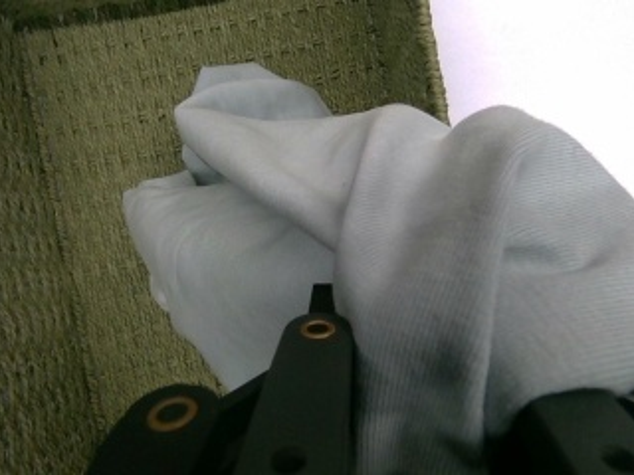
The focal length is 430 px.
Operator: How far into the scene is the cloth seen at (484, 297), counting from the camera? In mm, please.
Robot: approx. 69mm
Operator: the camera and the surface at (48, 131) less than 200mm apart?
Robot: no
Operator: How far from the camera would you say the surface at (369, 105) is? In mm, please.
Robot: approx. 304mm
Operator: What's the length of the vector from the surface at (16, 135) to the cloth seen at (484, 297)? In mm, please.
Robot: approx. 317mm
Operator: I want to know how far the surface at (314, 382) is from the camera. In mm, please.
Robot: approx. 64mm
